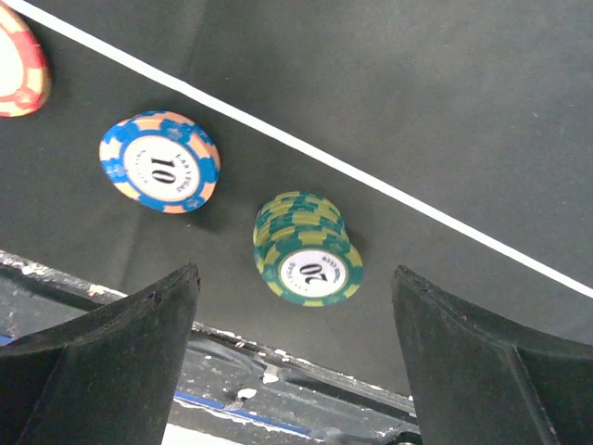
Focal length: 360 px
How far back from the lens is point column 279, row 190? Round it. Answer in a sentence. From where the picture was taken, point column 279, row 190 is about 0.15 m away.
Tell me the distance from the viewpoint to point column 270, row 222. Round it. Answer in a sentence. Along the camera's viewing axis, point column 270, row 222 is 0.14 m out.
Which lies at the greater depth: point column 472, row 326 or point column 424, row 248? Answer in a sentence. Of point column 472, row 326 and point column 424, row 248, the more remote from the camera is point column 424, row 248.
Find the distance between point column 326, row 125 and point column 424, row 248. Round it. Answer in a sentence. Point column 326, row 125 and point column 424, row 248 sit about 0.08 m from each other.
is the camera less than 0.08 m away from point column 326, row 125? no
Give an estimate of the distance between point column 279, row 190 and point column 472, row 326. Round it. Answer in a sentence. distance from point column 279, row 190 to point column 472, row 326 is roughly 0.09 m
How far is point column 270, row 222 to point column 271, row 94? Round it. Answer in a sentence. The distance separating point column 270, row 222 and point column 271, row 94 is roughly 0.05 m.
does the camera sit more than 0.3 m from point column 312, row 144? no
